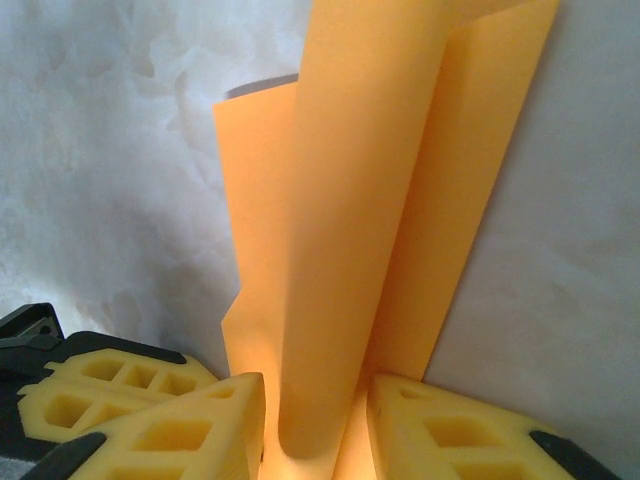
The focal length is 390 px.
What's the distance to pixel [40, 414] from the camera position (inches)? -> 4.0
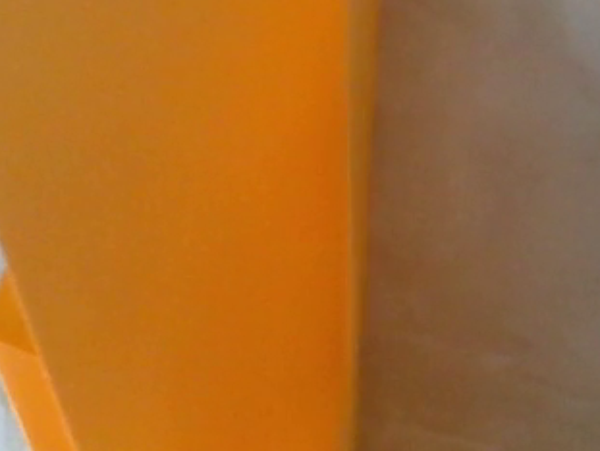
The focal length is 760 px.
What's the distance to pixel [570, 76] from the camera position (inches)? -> 3.8
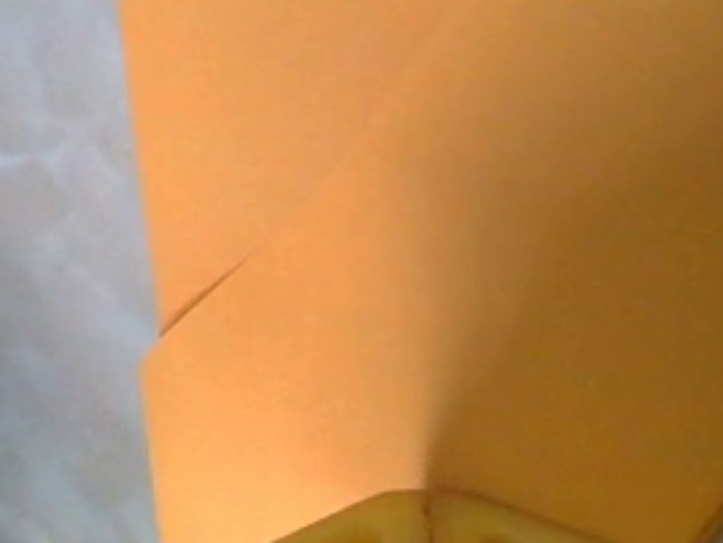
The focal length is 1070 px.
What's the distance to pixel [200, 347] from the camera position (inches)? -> 4.3
